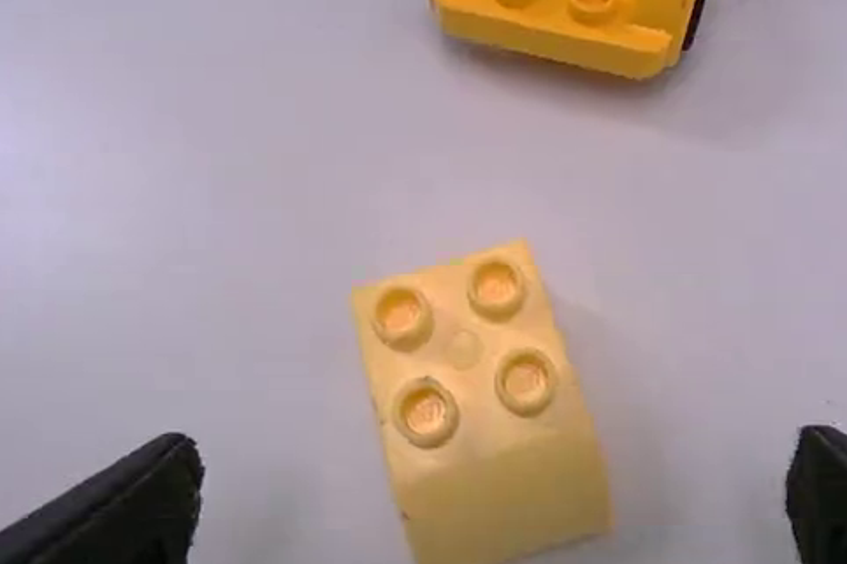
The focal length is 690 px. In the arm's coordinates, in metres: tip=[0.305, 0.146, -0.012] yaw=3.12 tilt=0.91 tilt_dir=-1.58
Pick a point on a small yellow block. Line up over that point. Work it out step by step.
Small yellow block: pixel (485, 427)
Going straight down, the gripper lands at: (500, 477)
Error right in the image ≈ -0.002 m
Error up in the image ≈ 0.007 m
Image right, in the arm's axes = (cos(yaw), sin(yaw)) = (cos(3.12), sin(3.12)) = (-1.000, 0.022)
Image up, in the arm's axes = (-sin(yaw), cos(yaw)) = (-0.022, -1.000)
Move = error right × image right + error up × image up = -0.002 × (-1.000, 0.022) + 0.007 × (-0.022, -1.000) = (0.002, -0.007) m
New position = tip + move = (0.305, 0.146) + (0.002, -0.007) = (0.307, 0.139) m
Distance to move = √(0.002² + (-0.007)²) = 0.007 m
Lined up to begin with (within 0.02 m)? 0.007 < 0.02, so yes
